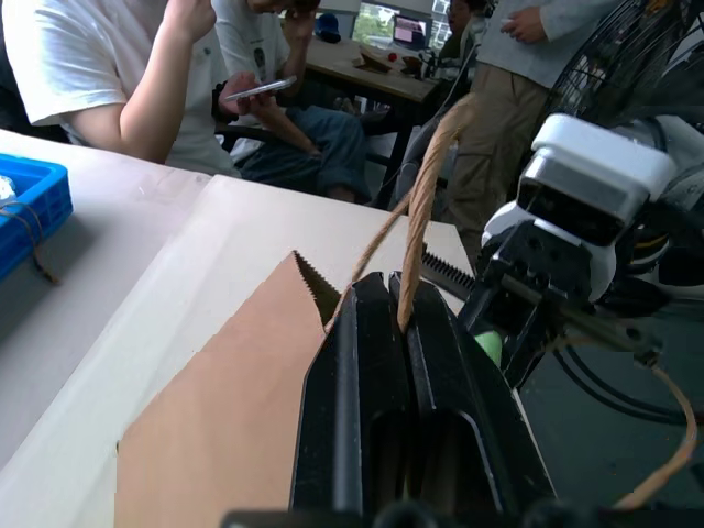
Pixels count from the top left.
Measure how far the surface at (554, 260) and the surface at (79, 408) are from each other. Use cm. 32.6
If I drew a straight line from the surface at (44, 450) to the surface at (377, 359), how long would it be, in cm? 31.7
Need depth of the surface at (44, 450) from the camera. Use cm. 28.0
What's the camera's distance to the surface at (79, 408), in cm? 30.8
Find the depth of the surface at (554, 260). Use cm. 18.5
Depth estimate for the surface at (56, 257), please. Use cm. 42.8
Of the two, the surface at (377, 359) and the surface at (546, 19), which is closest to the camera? surface at (377, 359)
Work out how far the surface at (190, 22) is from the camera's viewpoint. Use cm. 70.9
